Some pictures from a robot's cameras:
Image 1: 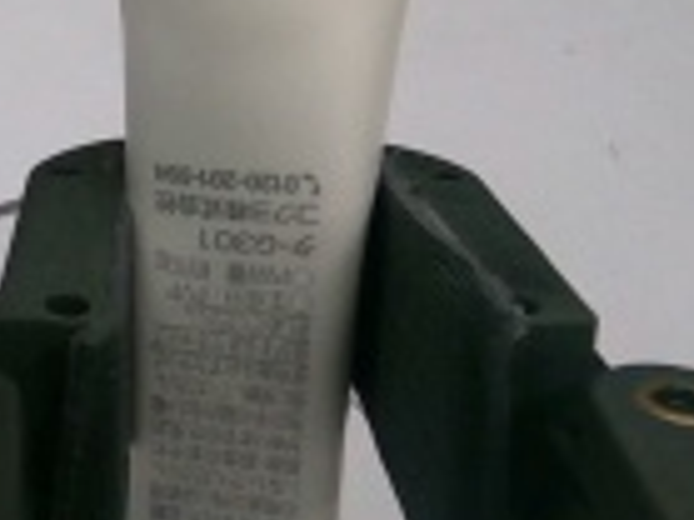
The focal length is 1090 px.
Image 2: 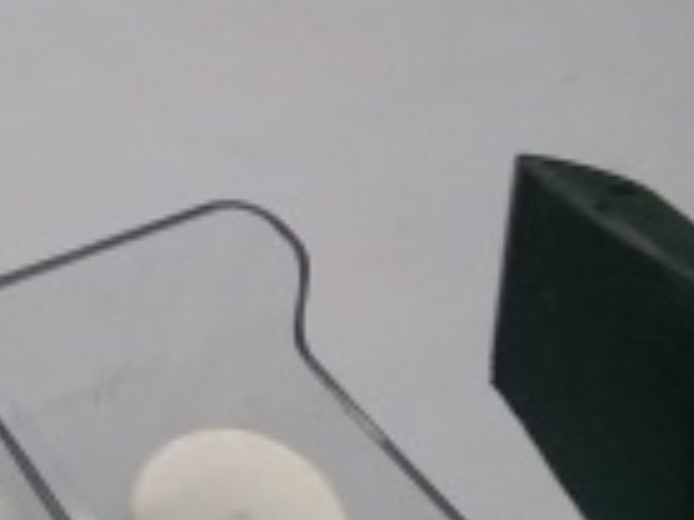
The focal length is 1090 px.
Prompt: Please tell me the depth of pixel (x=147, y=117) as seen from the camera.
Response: Roughly 33.0 cm.

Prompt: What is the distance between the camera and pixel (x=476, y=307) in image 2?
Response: Roughly 31.2 cm.

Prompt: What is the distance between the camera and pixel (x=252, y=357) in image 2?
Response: Roughly 15.8 cm.

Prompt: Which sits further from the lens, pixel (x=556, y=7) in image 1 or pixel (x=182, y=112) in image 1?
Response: Pixel (x=556, y=7) in image 1.

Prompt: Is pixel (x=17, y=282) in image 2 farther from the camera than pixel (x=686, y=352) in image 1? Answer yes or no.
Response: No.

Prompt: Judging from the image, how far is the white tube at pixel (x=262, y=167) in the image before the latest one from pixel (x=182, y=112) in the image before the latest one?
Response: Roughly 0.8 cm.

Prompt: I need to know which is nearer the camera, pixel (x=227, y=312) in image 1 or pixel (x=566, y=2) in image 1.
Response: Pixel (x=227, y=312) in image 1.

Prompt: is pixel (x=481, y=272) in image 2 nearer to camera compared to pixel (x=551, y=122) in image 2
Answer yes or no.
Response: Yes.

